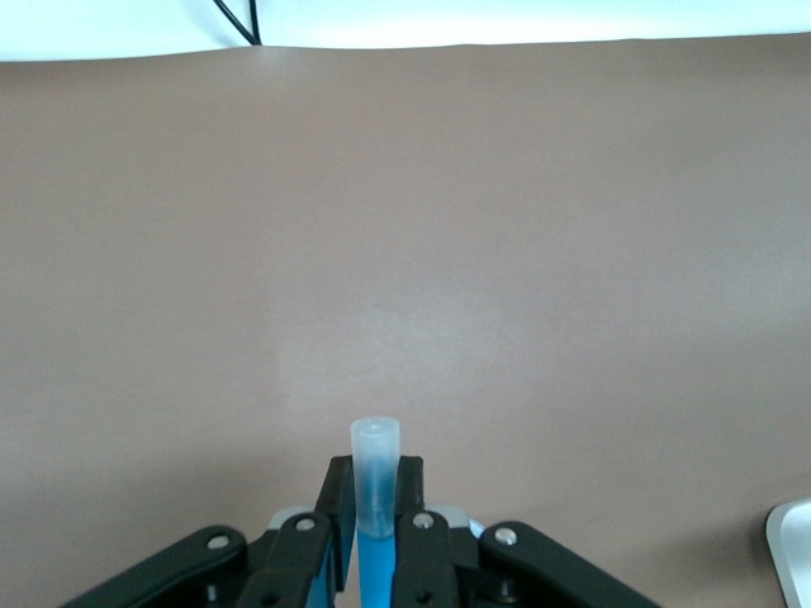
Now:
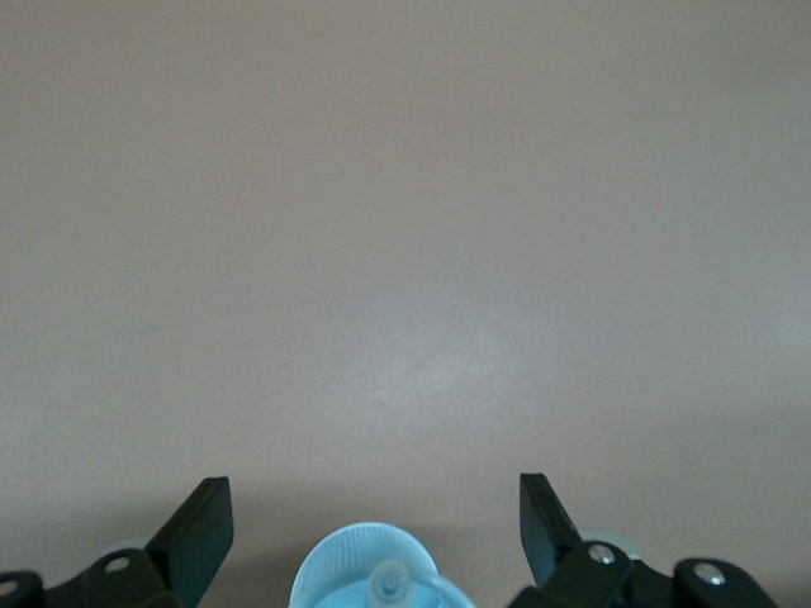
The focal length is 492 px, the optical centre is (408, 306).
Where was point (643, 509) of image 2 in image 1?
[626, 487]
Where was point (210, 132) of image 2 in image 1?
[305, 237]
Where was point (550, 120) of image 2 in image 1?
[551, 206]
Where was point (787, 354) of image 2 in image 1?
[720, 370]
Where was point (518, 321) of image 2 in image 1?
[537, 363]
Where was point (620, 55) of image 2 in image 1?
[600, 146]
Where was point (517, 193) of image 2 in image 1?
[531, 266]
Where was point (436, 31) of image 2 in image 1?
[463, 137]
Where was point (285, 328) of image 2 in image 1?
[378, 384]
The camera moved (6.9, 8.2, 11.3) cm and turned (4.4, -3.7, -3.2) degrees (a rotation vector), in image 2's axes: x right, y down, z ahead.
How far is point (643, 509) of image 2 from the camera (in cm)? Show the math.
Match in image 1: (626, 487)
Lens distortion: small
With the camera's turn undone = (626, 487) rotated by (-4.4, 3.7, 3.2) degrees = (661, 552)
Shift in y = 552 - 509 = 43 px
Pixels from centre = 552 - 306 = 246 px
Depth = (focal length * move down - pixels from centre * move ahead) / shift = (492 * 8.2 - 246 * 11.3) / 43 = (4034.4 - 2779.8) / 43 = 1254.6 / 43 = 29.2 cm
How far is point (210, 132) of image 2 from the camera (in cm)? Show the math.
Match in image 1: (305, 237)
Lens distortion: small
With the camera's turn undone = (305, 237) rotated by (-4.4, 3.7, 3.2) degrees = (341, 271)
Shift in y = 271 - 132 = 139 px
Pixels from centre = 271 - 306 = -35 px
Depth = (focal length * move down - pixels from centre * move ahead) / shift = (492 * 8.2 - (-35) * 11.3) / 139 = (4034.4 - (-395.5)) / 139 = 4429.9 / 139 = 31.9 cm
